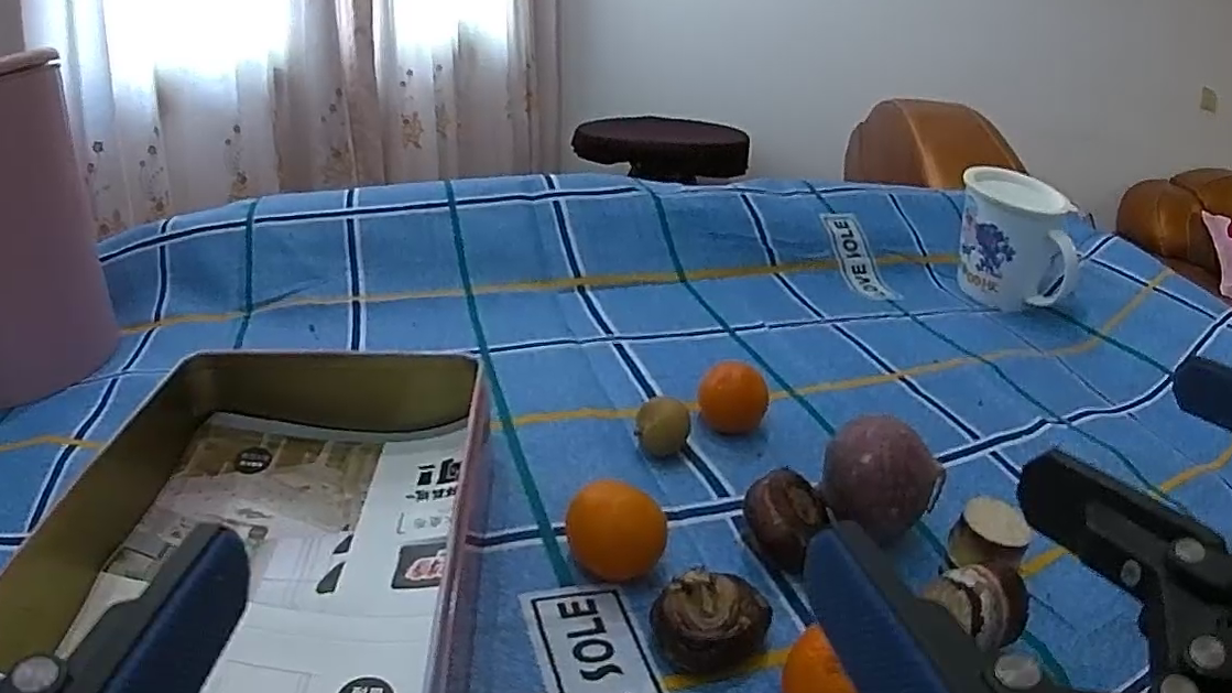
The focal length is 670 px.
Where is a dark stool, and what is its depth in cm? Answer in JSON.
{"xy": [656, 148], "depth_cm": 206.2}
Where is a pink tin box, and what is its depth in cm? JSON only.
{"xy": [351, 466], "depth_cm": 29.6}
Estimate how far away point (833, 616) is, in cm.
9.4
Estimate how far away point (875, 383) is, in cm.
35.2
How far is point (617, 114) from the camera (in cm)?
259.1
